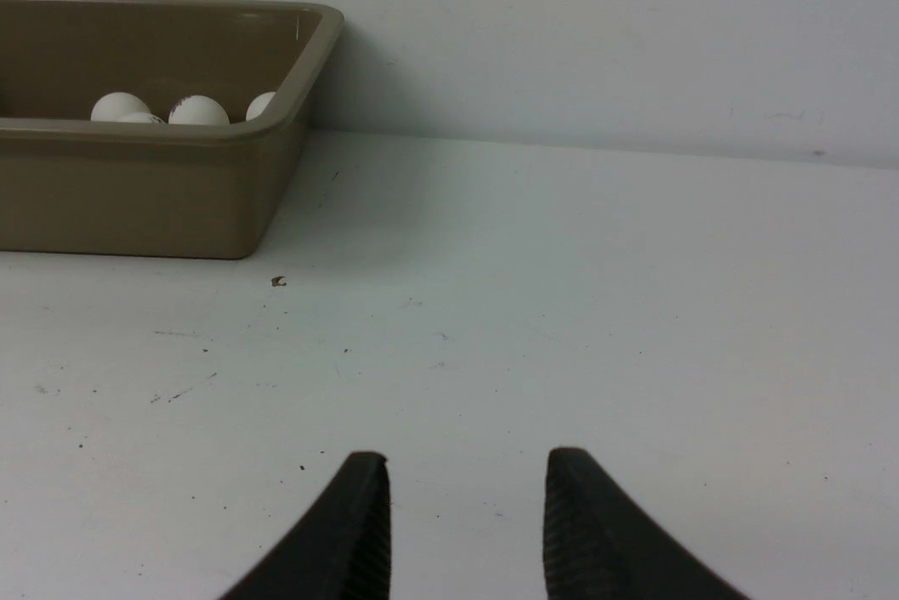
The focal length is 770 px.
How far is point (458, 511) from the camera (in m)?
0.30
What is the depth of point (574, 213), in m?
0.49
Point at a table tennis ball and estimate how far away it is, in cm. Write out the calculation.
Pixel: (199, 111)
Edge pixels: (172, 110), (224, 110)
Size in pixels = 224 - 172 = 52 px
Real size: about 3.3 cm
Distance from the camera = focal length * real size / size in pixels = 770 * 3.3 / 52 = 48.9 cm
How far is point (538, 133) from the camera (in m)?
0.58
